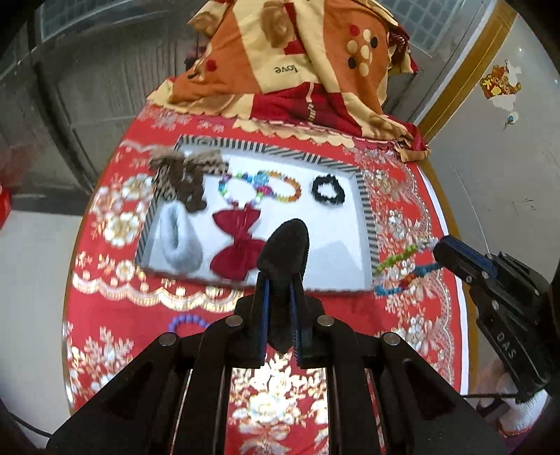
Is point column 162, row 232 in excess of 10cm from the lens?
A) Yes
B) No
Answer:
A)
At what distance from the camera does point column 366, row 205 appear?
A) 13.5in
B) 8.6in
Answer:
A)
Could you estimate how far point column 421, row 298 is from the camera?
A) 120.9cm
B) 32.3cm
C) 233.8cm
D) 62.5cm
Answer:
B)
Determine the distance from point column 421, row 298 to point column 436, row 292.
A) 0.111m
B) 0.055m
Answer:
B)
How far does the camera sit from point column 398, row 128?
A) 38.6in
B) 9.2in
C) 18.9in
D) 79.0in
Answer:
C)
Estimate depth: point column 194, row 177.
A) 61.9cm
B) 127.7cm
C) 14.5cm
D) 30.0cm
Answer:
D)
